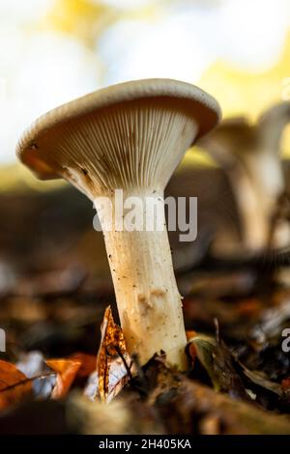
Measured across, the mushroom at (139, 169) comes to 6.3 centimetres.
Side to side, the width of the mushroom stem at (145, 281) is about 2.0 centimetres.
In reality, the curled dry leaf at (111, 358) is 1.1 centimetres wide.
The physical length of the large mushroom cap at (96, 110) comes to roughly 6.3 centimetres.
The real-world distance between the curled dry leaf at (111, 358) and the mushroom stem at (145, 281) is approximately 2.8 centimetres.
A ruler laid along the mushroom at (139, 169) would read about 8.9 centimetres.
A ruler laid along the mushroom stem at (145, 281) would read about 5.8 centimetres.
